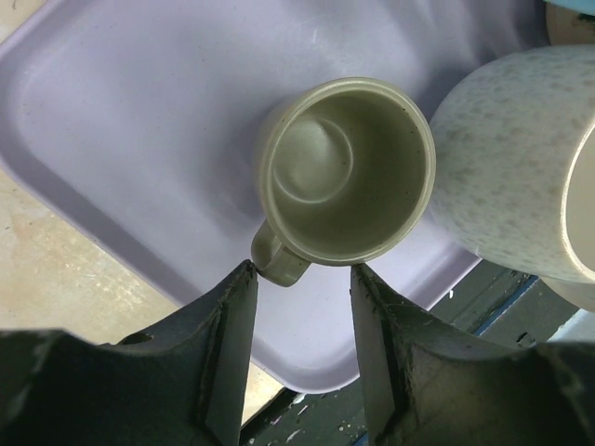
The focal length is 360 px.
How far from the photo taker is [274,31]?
15.5 cm

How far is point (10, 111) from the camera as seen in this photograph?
136mm

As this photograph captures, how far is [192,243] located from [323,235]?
64 millimetres

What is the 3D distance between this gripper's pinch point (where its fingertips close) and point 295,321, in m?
0.061

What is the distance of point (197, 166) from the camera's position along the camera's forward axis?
0.162 m

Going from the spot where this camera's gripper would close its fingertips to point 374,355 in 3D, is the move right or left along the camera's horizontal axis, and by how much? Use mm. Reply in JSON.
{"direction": "right", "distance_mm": 19}

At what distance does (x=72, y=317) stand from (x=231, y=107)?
0.122 meters

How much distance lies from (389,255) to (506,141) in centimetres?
9.4

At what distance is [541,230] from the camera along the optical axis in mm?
122

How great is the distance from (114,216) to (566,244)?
0.174m

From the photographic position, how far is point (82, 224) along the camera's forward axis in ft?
0.486

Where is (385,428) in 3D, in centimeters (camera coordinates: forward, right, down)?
(9.0, 2.1, 5.1)

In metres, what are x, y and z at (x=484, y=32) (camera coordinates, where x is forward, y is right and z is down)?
(0.182, 0.093, -0.097)

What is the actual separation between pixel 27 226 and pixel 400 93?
0.159 meters

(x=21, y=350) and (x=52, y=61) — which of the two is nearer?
(x=21, y=350)

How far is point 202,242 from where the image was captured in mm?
172

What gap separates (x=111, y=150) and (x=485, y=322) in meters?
0.239

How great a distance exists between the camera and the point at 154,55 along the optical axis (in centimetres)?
14.5

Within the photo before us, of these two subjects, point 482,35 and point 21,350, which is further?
point 482,35

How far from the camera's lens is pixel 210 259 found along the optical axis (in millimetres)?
175

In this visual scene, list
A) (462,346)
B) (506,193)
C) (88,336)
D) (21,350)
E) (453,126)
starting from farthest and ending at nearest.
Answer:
(88,336), (453,126), (506,193), (462,346), (21,350)

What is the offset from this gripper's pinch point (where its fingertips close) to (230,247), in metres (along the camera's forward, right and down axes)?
(0.027, -0.036, -0.008)

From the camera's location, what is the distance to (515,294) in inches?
9.40

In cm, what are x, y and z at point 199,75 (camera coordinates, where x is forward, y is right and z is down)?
(15.2, -4.3, -6.2)

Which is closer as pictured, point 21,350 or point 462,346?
point 21,350

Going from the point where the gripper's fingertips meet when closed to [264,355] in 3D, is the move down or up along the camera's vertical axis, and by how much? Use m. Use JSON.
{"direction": "down", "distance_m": 0.052}

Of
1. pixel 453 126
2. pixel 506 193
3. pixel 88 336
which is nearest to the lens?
pixel 506 193
